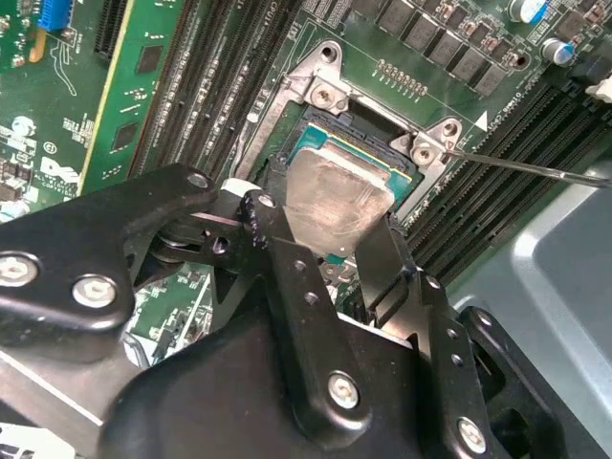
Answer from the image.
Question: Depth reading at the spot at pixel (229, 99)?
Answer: The distance between the camera and the spot at pixel (229, 99) comes out to 14.3 centimetres.

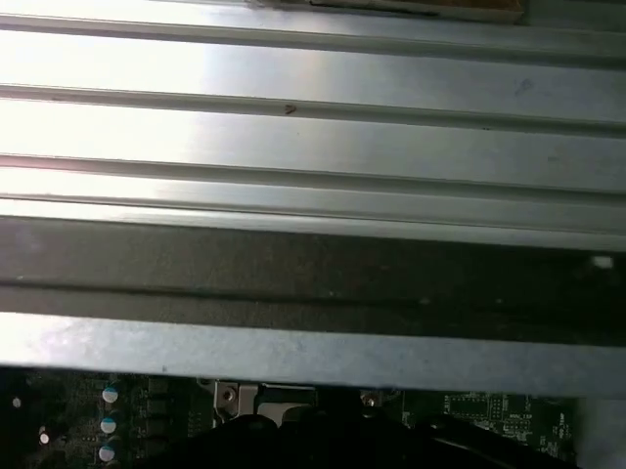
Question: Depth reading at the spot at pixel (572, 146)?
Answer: The distance between the camera and the spot at pixel (572, 146) comes out to 22.3 centimetres.

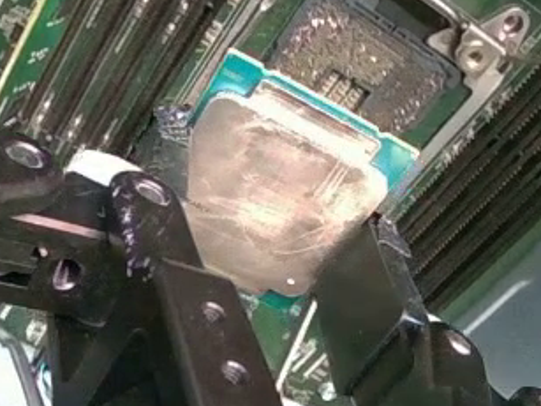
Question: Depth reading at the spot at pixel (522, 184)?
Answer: The distance between the camera and the spot at pixel (522, 184) comes out to 23.1 centimetres.

